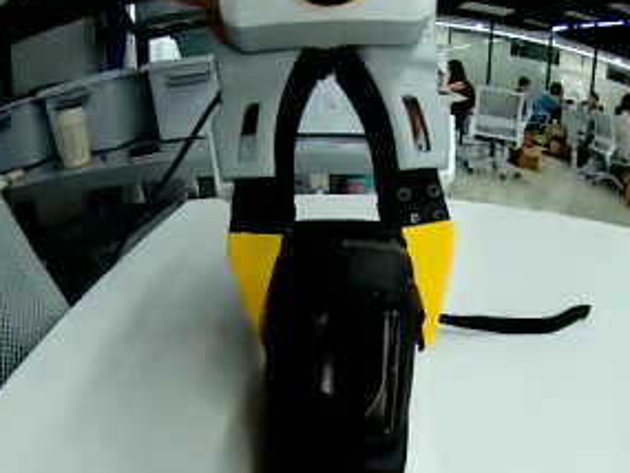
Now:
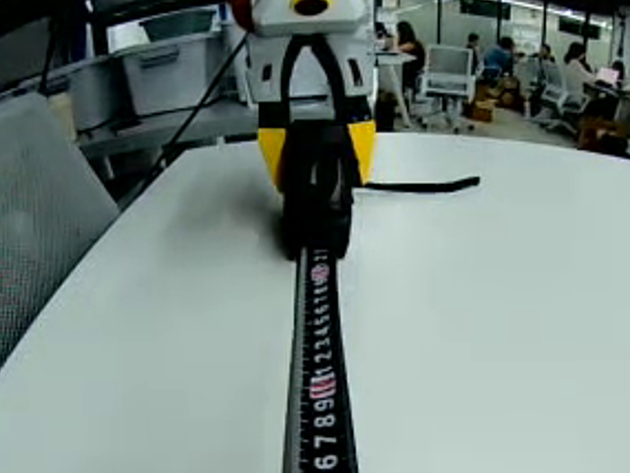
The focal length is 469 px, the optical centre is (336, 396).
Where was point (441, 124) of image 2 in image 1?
[487, 170]
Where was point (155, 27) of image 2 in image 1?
[193, 42]
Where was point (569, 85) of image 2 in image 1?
[617, 137]
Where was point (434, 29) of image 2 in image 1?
[484, 70]
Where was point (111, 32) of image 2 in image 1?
[152, 43]
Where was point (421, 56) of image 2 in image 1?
[470, 97]
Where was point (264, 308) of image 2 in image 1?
out of view
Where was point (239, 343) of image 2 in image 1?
out of view
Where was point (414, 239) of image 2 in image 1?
[502, 461]
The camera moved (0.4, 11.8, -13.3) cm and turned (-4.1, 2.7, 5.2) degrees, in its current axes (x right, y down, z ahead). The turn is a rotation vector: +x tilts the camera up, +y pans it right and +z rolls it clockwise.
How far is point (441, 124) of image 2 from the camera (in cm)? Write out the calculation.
Same point in image 1: (487, 170)
Lens distortion: too large to triangulate
Estimated depth ≈ 369.4 cm
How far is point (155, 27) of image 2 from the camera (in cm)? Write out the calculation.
Same point in image 1: (193, 42)
Lens distortion: too large to triangulate
Estimated depth ≈ 105.3 cm
